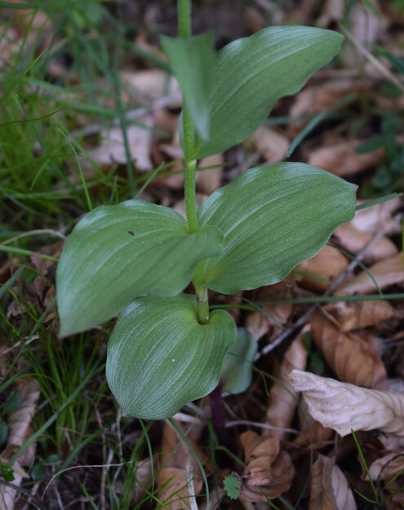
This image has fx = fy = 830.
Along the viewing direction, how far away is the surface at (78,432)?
16.2 inches.
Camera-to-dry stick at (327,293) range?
18.5 inches.
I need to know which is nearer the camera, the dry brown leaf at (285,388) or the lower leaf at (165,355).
The lower leaf.
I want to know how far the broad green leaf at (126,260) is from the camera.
13.2 inches.
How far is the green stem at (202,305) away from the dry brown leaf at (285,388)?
3.0 inches.
